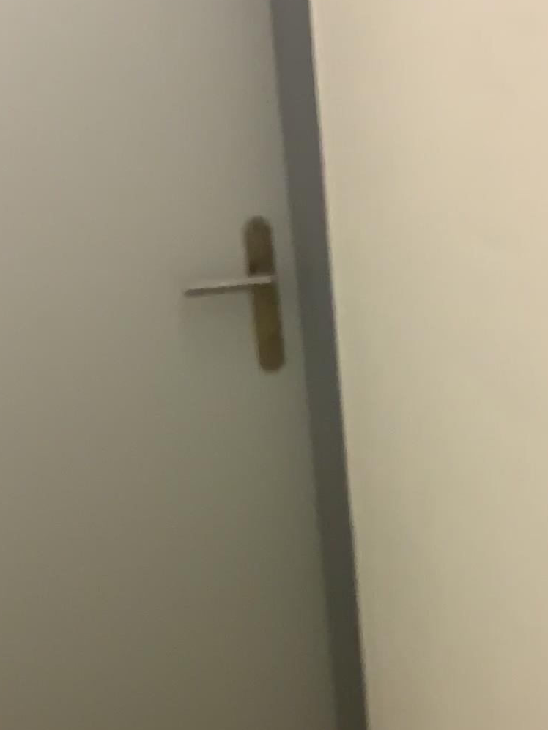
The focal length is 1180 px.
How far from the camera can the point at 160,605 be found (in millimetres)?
1888

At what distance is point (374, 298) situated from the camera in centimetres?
143

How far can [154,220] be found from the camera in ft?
5.58

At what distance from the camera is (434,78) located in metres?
1.12

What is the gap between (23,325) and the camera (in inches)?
67.3

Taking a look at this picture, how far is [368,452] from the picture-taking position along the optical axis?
1.55m

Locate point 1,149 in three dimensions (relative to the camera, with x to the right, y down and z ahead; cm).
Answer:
(-37, -29, 163)

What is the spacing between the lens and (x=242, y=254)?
1736 millimetres

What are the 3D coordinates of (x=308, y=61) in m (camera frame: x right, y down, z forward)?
(0.05, -0.40, 1.60)

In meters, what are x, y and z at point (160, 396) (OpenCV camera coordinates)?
(-0.17, 0.05, 1.78)

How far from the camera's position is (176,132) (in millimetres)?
1673

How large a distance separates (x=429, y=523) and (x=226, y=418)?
0.56 metres

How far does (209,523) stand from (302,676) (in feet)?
1.10

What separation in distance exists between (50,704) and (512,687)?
997 mm

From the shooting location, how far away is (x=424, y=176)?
1.20 m
